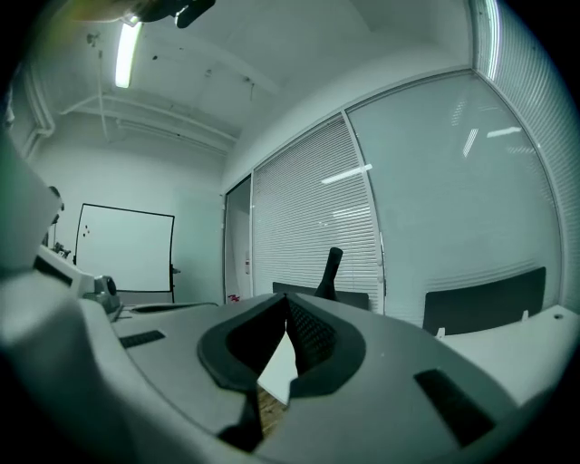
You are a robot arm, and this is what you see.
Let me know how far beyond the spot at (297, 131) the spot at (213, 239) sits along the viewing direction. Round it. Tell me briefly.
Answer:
About 0.8 m.
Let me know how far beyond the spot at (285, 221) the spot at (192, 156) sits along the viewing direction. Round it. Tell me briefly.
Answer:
About 0.8 m.
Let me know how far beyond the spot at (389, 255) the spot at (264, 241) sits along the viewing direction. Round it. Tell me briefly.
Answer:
About 0.7 m.
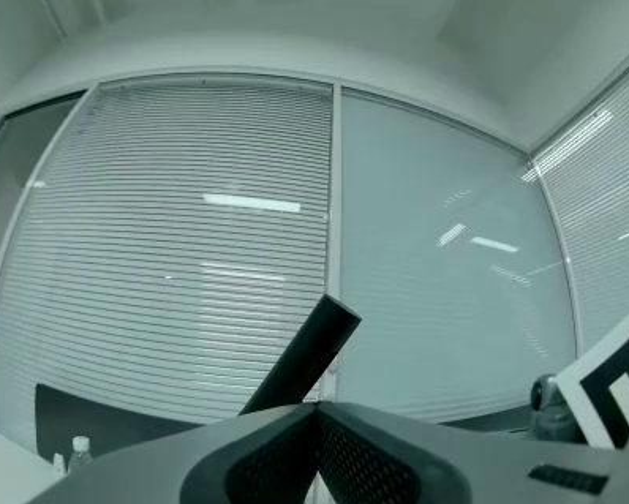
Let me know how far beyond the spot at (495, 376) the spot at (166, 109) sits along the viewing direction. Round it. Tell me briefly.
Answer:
About 0.2 m.
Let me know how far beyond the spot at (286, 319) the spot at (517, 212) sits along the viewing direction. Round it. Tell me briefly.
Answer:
About 0.3 m.
